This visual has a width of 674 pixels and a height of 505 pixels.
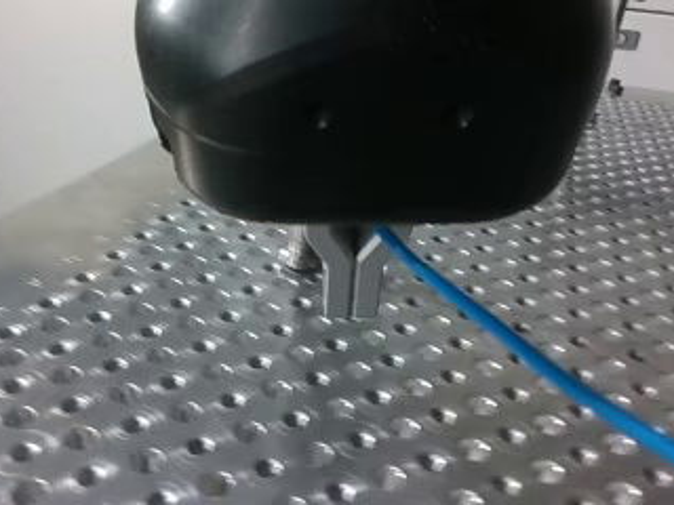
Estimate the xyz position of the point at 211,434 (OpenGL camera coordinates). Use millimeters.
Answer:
(-35, -51, -175)

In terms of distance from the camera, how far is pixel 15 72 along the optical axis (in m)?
1.390

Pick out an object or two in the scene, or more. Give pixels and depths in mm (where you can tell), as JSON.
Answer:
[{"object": "blue cable", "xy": [525, 352]}, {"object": "perforated table", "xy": [112, 400], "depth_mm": 182}]

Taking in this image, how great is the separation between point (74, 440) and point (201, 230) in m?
0.134

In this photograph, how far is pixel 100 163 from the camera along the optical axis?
4.711 ft

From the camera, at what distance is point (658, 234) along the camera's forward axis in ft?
1.090

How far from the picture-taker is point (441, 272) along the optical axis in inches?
10.76

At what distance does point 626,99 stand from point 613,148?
16.1 cm

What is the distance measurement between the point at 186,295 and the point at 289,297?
0.039 meters

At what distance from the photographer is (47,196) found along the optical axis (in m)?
0.297

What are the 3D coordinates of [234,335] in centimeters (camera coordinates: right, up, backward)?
(-3.5, -2.9, -21.7)

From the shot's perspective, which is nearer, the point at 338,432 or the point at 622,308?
the point at 338,432

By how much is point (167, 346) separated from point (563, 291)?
0.161m

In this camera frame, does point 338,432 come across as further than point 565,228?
No

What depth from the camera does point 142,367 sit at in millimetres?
197

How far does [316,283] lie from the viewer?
254mm

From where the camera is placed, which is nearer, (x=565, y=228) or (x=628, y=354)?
(x=628, y=354)

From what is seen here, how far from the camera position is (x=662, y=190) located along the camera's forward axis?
38.8 centimetres
